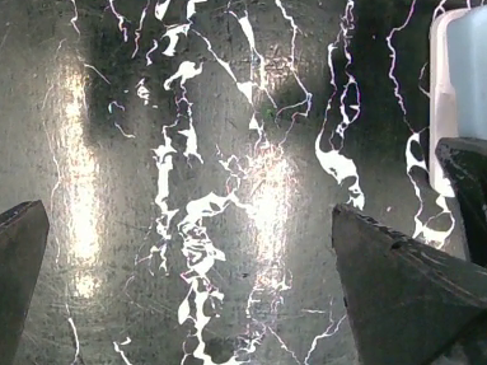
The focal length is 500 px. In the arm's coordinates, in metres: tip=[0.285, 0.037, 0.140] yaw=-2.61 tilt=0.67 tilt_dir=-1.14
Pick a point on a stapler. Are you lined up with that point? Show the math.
Stapler: at (478, 74)
Going straight down, the gripper lands at: (170, 137)
Gap right in the picture ≈ 0.151 m
Gap up in the picture ≈ 0.039 m
Picture right, in the arm's axes = (cos(yaw), sin(yaw)) = (cos(-2.61), sin(-2.61)) = (-0.862, -0.507)
Picture up, in the arm's axes = (-sin(yaw), cos(yaw)) = (0.507, -0.862)
Move = gap right × picture right + gap up × picture up = 0.151 × (-0.862, -0.507) + 0.039 × (0.507, -0.862) = (-0.110, -0.110) m
Target = tip + move = (0.285, 0.037) + (-0.110, -0.110) = (0.175, -0.073) m
Distance to move = √((-0.110)² + (-0.110)²) = 0.156 m
Lined up (within 0.02 m)? 0.156 ≥ 0.02, so no
